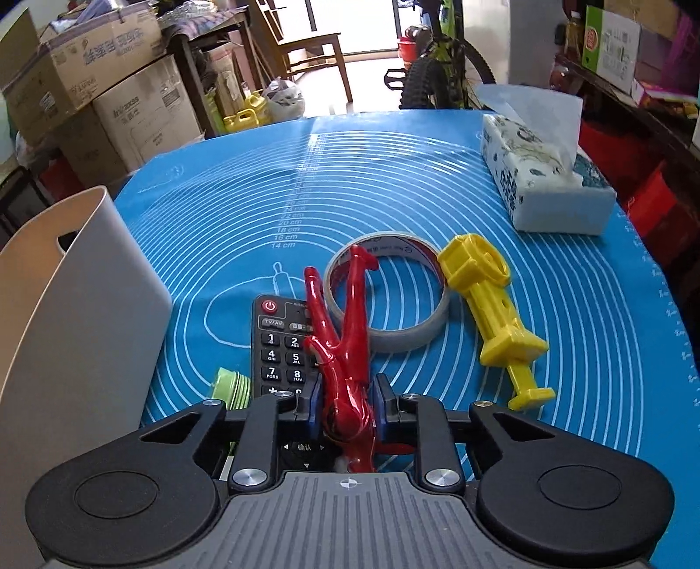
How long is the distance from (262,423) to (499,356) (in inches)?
4.81

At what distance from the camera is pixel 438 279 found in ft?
0.716

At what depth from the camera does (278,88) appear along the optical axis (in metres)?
1.387

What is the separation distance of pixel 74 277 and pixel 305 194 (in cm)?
22.4

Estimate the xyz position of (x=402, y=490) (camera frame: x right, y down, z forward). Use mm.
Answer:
(10, 34, 55)

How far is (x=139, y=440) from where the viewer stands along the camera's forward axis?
63mm

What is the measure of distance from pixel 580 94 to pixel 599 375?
3.346 feet

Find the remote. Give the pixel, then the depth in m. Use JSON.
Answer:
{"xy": [280, 346], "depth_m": 0.177}

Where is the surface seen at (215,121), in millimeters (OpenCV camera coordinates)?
(-516, -721, 1041)

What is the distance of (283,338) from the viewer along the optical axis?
0.595 ft

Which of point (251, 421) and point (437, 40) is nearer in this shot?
point (251, 421)

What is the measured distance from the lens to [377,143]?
1.127 ft

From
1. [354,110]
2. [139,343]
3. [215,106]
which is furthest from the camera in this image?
[354,110]

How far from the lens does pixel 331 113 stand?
1.521 metres

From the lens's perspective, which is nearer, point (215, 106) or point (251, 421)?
point (251, 421)

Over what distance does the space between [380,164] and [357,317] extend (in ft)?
0.747

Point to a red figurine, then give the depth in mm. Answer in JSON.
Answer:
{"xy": [346, 350], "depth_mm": 139}

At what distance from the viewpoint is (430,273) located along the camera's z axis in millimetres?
224

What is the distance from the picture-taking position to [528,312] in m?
0.193
